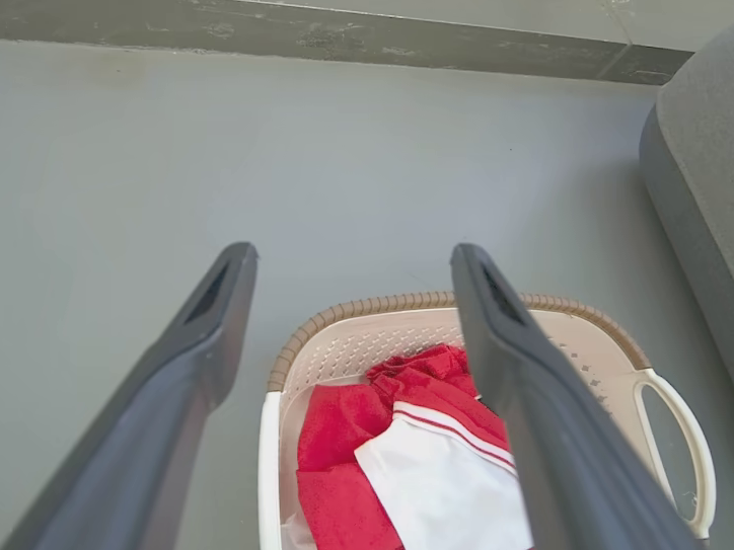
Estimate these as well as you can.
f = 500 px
Prompt: The basket at 346,343 and pixel 627,53: which of them is farther from the lens?
Response: pixel 627,53

Prompt: Estimate, in the real 3D scene, the distance from the basket at 346,343 to pixel 109,378. Answer in inches. Just the number.
Response: 7.7

Prompt: Guess how far pixel 279,157 is from the lens. Answer in inches. Just the number.
Response: 20.3

Prompt: Order pixel 559,145 and pixel 109,378 by distance to the camera: which is closest?
Response: pixel 109,378

Prompt: So how far away from us is pixel 655,289 in this picture in inches? Just the number.
Response: 23.4

